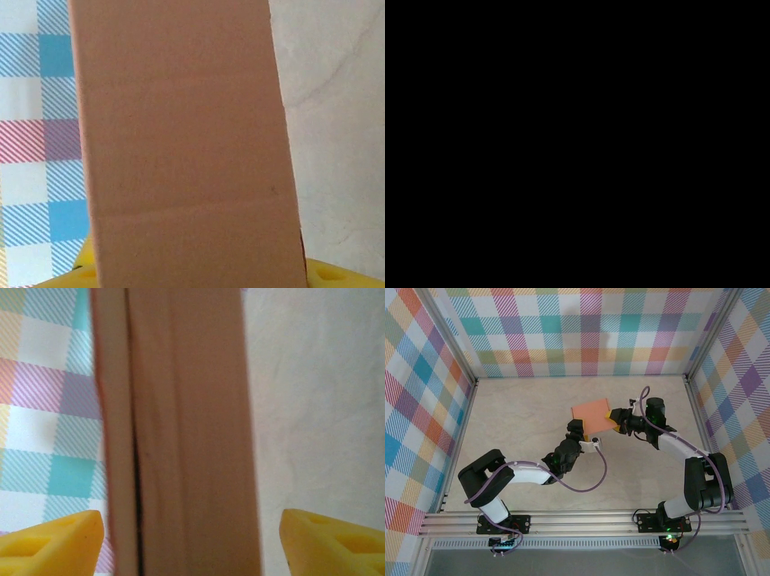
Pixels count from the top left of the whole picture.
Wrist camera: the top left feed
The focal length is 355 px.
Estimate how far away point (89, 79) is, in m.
0.069
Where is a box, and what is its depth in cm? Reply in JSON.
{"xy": [181, 124], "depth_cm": 7.0}
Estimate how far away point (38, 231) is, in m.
0.737
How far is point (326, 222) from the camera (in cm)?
35.8
